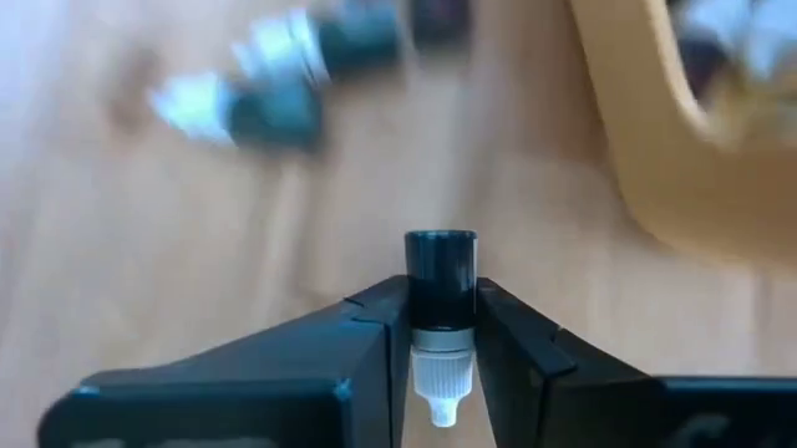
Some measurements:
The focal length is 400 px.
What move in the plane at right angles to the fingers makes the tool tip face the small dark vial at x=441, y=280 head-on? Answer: 0.002 m left, then 0.012 m up.
